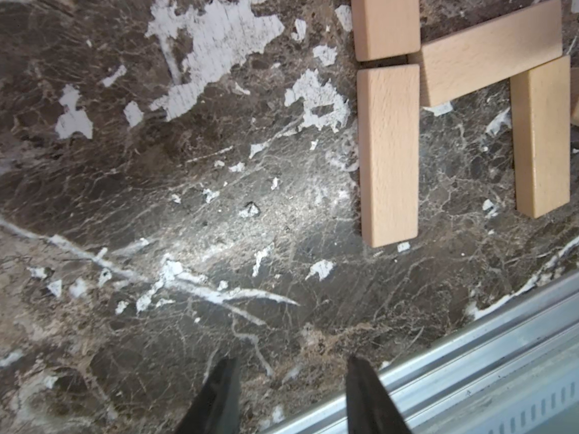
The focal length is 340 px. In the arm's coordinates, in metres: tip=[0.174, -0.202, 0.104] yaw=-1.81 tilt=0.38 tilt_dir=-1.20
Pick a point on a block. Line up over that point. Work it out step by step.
Block: at (387, 87)
Where the gripper would land: (239, 243)
Error right in the picture ≈ 0.072 m
Error up in the picture ≈ 0.074 m
Picture right, in the arm's axes = (cos(yaw), sin(yaw)) = (cos(-1.81), sin(-1.81)) = (-0.237, -0.972)
Picture up, in the arm's axes = (-sin(yaw), cos(yaw)) = (0.972, -0.237)
Move = error right × picture right + error up × picture up = 0.072 × (-0.237, -0.972) + 0.074 × (0.972, -0.237) = (0.055, -0.088) m
Goal = tip + move = (0.174, -0.202) + (0.055, -0.088) = (0.229, -0.290) m
Length of the move = √(0.055² + (-0.088)²) = 0.104 m
Lined up before the move (within 0.02 m)? 0.104 ≥ 0.02, so no
